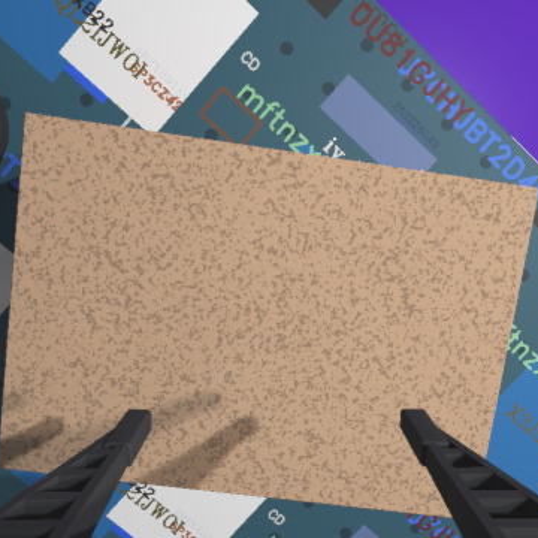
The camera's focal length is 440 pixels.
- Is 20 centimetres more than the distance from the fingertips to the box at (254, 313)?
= Yes.
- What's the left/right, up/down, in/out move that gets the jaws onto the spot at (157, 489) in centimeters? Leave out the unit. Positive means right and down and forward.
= -8.9, 13.8, 15.9
